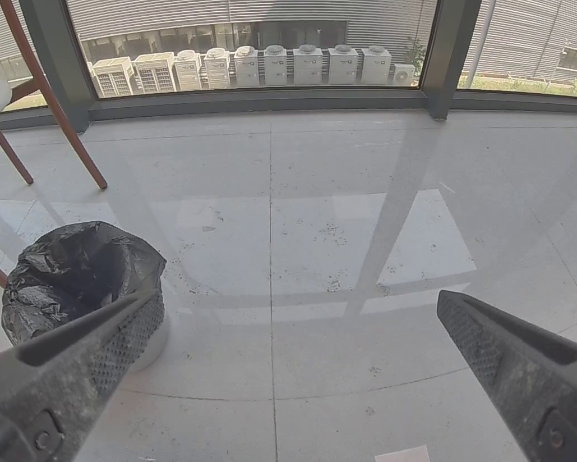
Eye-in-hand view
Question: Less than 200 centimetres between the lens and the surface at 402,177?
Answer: Yep

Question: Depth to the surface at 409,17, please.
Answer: About 82 centimetres from the camera.

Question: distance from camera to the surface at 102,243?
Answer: 44 centimetres, roughly.

